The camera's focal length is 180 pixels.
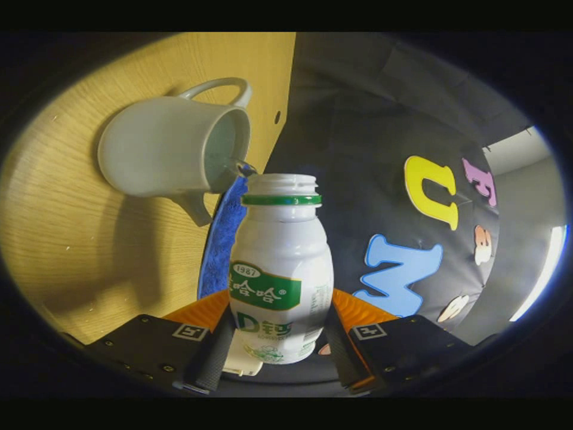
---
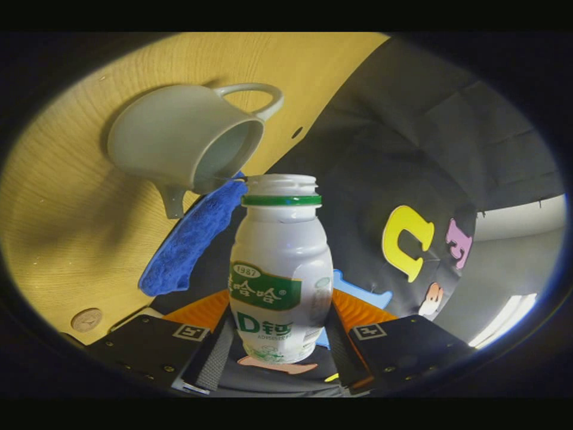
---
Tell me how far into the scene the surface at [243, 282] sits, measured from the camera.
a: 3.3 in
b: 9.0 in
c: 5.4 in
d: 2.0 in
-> a: 3.3 in
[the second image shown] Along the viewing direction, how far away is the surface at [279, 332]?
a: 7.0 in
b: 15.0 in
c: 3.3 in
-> c: 3.3 in
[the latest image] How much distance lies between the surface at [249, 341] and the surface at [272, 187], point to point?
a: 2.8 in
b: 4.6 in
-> b: 4.6 in
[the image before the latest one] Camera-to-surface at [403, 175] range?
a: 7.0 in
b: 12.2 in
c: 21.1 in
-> c: 21.1 in
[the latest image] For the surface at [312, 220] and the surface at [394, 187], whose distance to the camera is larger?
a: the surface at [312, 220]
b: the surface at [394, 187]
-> b: the surface at [394, 187]
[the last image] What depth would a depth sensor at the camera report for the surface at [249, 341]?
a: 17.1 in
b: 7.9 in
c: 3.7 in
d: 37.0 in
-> c: 3.7 in
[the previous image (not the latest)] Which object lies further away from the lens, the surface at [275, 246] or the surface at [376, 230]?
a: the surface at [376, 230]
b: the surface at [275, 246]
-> a: the surface at [376, 230]
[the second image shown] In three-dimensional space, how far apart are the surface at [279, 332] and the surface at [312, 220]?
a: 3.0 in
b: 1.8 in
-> a: 3.0 in
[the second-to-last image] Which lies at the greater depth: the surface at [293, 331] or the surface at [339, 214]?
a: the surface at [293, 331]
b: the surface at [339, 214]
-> b: the surface at [339, 214]
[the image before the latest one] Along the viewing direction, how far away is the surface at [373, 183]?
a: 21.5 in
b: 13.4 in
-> a: 21.5 in
